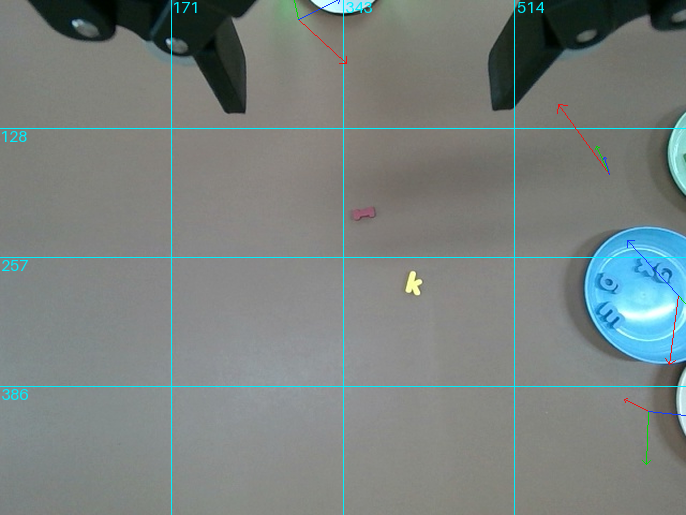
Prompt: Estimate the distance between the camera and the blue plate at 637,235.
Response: ~61.6 cm

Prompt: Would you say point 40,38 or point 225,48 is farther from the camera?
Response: point 40,38

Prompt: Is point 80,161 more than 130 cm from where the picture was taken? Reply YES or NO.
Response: NO

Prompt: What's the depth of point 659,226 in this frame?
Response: ~63.9 cm

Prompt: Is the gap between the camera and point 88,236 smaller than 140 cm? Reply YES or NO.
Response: YES

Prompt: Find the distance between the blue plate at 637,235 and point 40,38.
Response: ~103.8 cm

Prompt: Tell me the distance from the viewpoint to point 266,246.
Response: ~64.8 cm

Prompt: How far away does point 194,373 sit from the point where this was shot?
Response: ~61.8 cm

